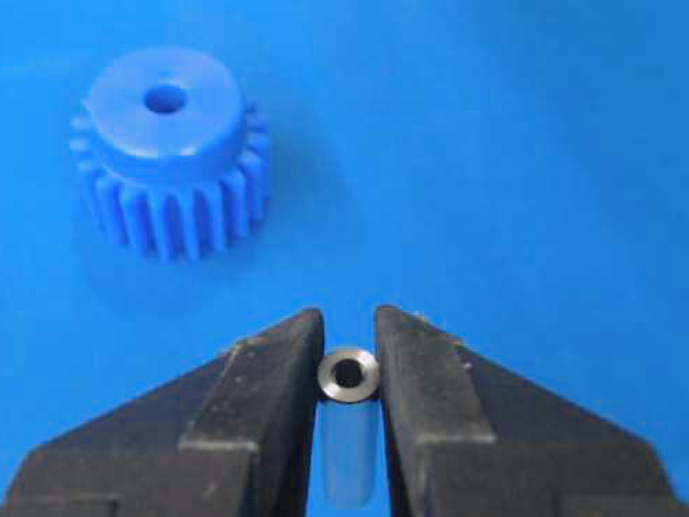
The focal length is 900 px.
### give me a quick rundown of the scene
Two dark gripper jaws reach in from the bottom, with a shiny metal cylinder between their tips that has a dark hole or recess in its end. A blue plastic gear with a hub and centre hole sits at the upper left. The background is a plain blue surface.

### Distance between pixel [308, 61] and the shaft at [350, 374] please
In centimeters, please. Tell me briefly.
That's roughly 24.8 centimetres.

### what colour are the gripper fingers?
The gripper fingers are dark grey to black.

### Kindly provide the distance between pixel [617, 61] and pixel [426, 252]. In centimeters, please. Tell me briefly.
It's about 13.1 centimetres.

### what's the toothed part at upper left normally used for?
Transmitting rotation between meshing parts

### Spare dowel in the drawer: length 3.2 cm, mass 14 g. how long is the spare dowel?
3.2 cm

